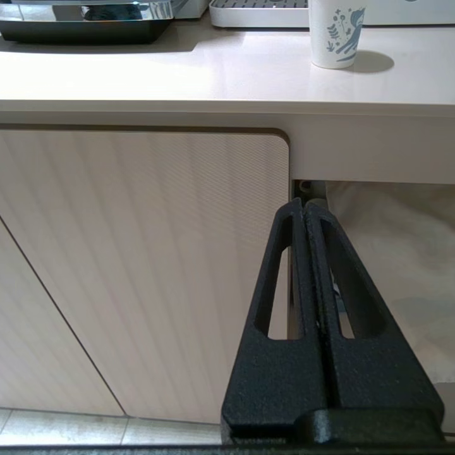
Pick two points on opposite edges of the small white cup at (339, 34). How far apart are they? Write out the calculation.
Physical size ≈ 5.5 cm
Opposite edges: (310, 34), (359, 34)
Size in the image = 359 − 310 = 49 px
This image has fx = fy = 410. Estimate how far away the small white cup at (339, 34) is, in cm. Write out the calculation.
Distance = focal length × physical size / size in the image = 410 × 5.5 / 49 = 46.0 cm
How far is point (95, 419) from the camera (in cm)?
106.7
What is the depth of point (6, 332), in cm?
79.4
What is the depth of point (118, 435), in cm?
103.0
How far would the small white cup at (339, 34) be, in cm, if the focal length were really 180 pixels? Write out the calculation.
Distance = focal length × physical size / size in the image = 180 × 5.5 / 49 = 20.2 cm
